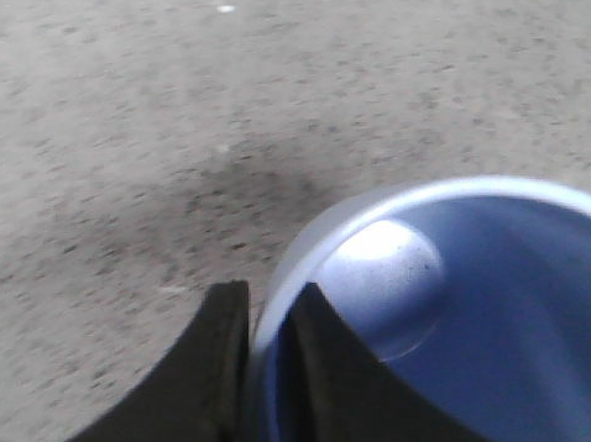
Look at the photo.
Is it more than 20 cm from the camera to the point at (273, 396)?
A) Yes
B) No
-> B
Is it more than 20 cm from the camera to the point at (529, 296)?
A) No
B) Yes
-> A
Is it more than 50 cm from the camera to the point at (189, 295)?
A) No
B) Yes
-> A
